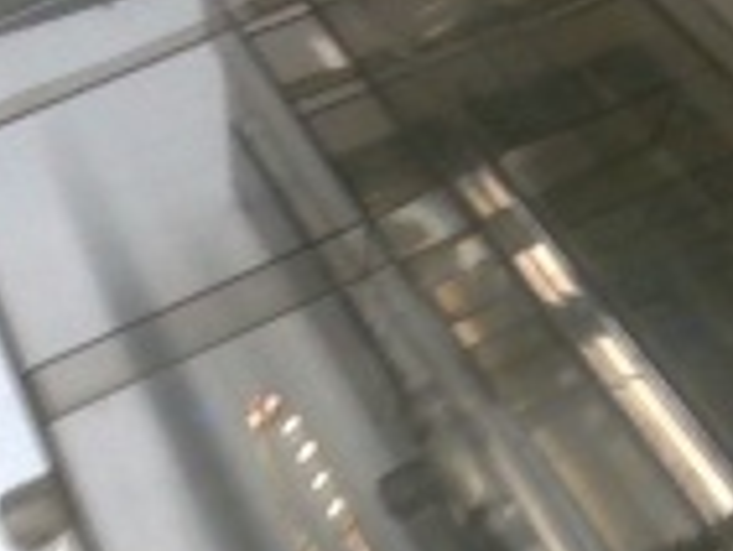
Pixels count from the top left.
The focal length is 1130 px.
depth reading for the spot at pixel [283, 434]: 27.3 centimetres.
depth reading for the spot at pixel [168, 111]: 33.0 centimetres.
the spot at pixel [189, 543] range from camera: 25.7 centimetres.
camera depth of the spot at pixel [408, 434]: 26.8 centimetres.
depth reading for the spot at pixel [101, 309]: 29.0 centimetres.
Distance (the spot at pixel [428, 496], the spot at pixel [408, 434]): 1.5 centimetres.
